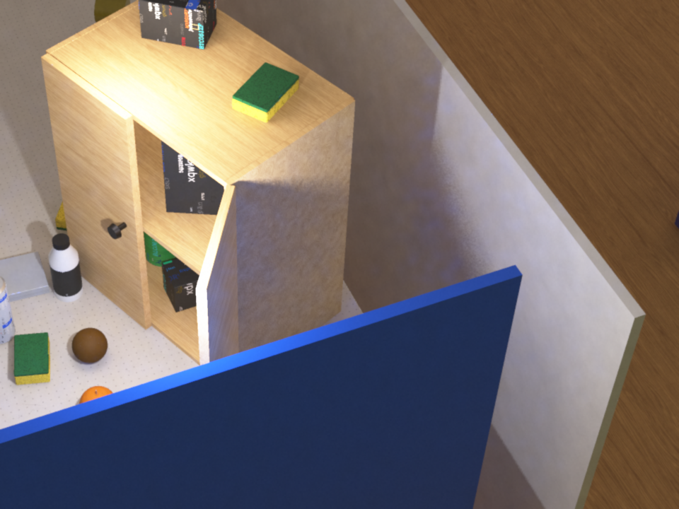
<question>quick q: the ball at column 89, row 345 farther from cam than the spot at pixel column 272, row 37?
1. Yes 2. No</question>
<answer>2</answer>
<question>Which one is deeper in the image, the spot at pixel column 71, row 254 or the spot at pixel column 259, row 375?
1. the spot at pixel column 71, row 254 2. the spot at pixel column 259, row 375</question>
<answer>1</answer>
<question>At what distance from the camera does the sponge at column 32, row 358 appear?
1. 1.30 m 2. 2.36 m 3. 4.29 m</question>
<answer>2</answer>
<question>Find the distance between the bottle at column 65, row 269 and the camera.
1. 2.42 m 2. 1.16 m</question>
<answer>1</answer>
<question>How far away does the spot at pixel column 103, row 16 sit from the point where this was shot?
1. 9.61 m 2. 1.31 m 3. 4.94 m 4. 2.54 m</question>
<answer>4</answer>
